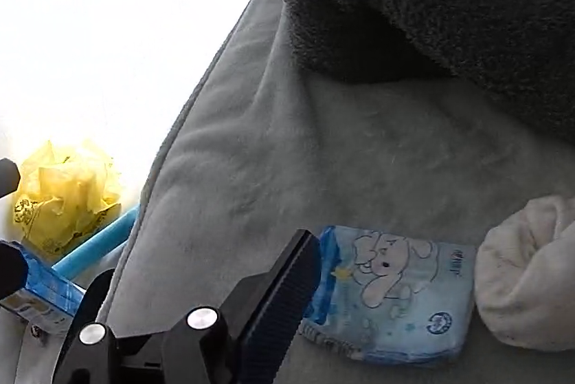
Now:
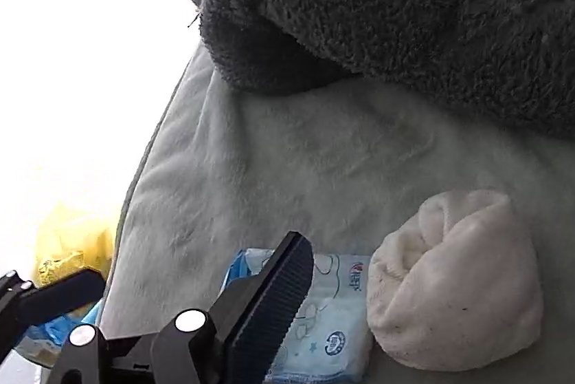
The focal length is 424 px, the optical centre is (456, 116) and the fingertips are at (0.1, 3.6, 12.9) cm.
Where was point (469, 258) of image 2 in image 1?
out of view
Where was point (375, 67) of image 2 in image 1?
[483, 75]
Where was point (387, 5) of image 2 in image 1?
[508, 22]
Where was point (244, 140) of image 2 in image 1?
[315, 118]
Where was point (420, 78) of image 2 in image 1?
[524, 92]
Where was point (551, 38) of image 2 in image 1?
out of view
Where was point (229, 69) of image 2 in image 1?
[310, 46]
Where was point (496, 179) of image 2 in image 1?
[572, 192]
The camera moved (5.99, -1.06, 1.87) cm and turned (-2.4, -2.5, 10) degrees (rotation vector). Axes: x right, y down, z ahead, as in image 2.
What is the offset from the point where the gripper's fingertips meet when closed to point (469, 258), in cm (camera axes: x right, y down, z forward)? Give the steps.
Match in image 1: out of view, so can't triangulate
Depth by eye ~ 12.9 cm
Right of the camera ~ 0.4 cm
Down from the camera ~ 4.5 cm
From the fingertips = (right, down, depth) - fingertips = (0.4, 4.5, 12.9) - (0.1, 3.6, 12.9) = (0.3, 0.9, 0.0) cm
If I closed now, would that point be between the fingertips? yes
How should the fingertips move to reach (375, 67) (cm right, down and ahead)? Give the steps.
Match in image 1: (483, 75)
Lens distortion: small
Without the rotation = (483, 75) rotated by (2.4, 2.5, -10) degrees = (493, 51)
Disparity in x = 493 - 375 = 118 px
Pixels from centre = 493 - 456 = 37 px
Depth = (focal length * move right - pixels from centre * move ahead) / disparity = (424 * 5.99 - 37 * 1.87) / 118 = (2539.76 - 69.19) / 118 = 2470.57 / 118 = 20.9 cm
Right of the camera = (x - centre x) * depth / focal length = (375 - 456) * 20.9 / 424 = -4.0 cm
Down from the camera = (y - centre y) * depth / focal length = (67 - 116) * 20.9 / 424 = -2.4 cm
From the fingertips = (right, down, depth) - fingertips = (-4.0, -2.4, 20.9) - (0.1, 3.6, 12.9) = (-4.1, -6.0, 8.0) cm
If I closed now, would that point be between the fingertips? no
